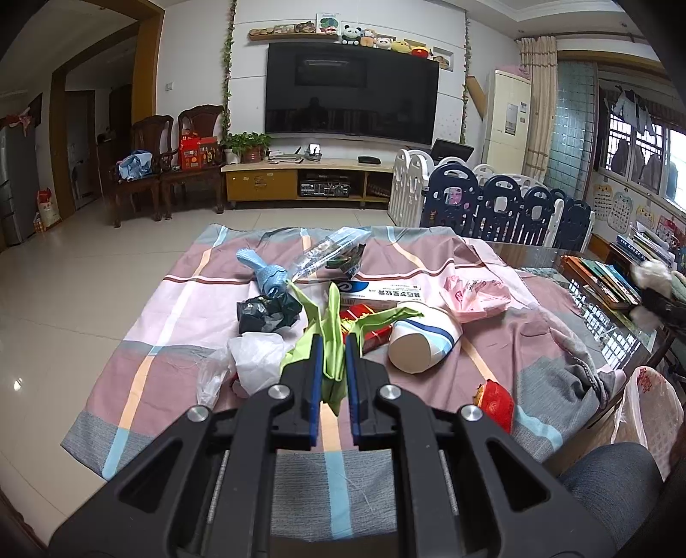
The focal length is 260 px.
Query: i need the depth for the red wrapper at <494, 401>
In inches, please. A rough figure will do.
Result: 7
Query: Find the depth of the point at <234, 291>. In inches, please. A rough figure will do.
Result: 15
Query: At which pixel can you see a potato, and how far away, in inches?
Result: not visible
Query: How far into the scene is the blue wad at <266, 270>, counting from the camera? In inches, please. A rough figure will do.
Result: 15
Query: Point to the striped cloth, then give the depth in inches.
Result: <171, 343>, 11 inches
